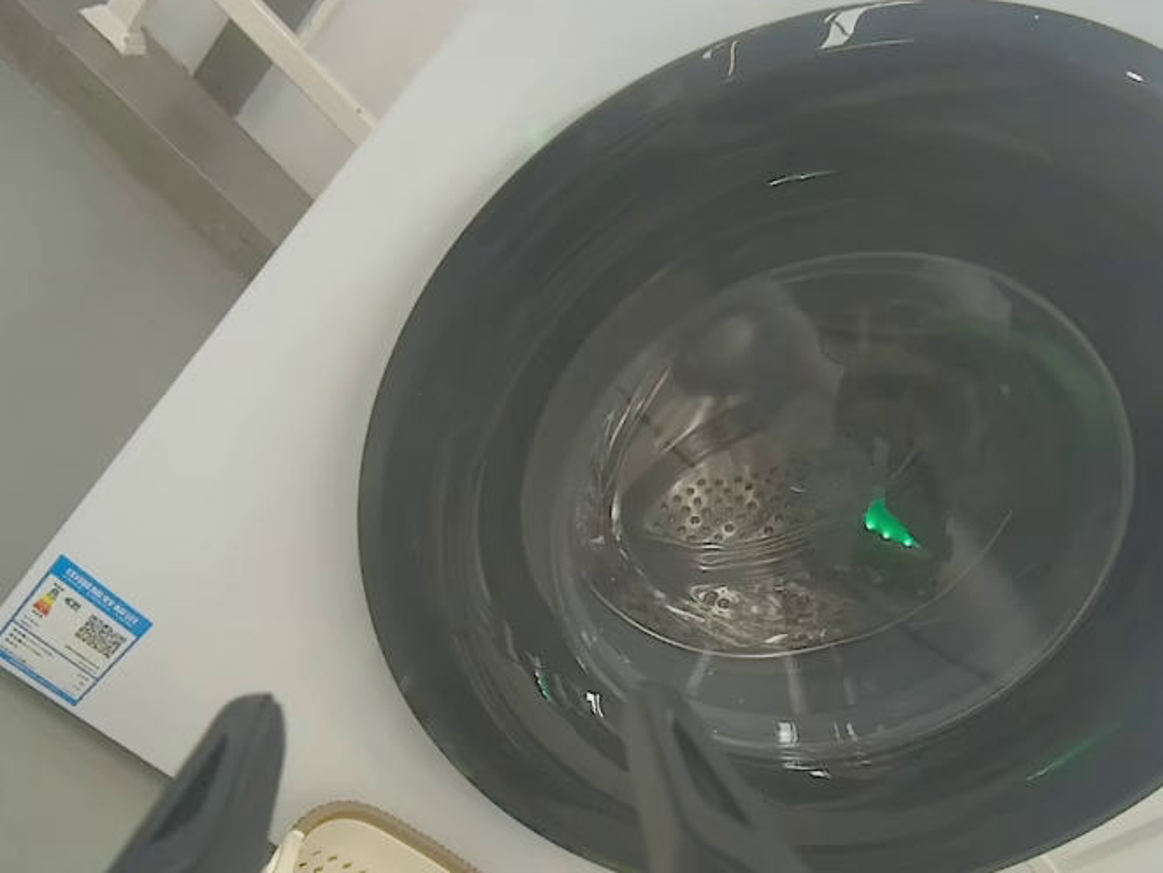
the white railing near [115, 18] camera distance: 98.2 centimetres
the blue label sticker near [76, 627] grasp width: 6.3 centimetres
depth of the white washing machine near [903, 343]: 41.7 centimetres
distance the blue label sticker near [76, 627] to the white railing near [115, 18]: 81.8 centimetres
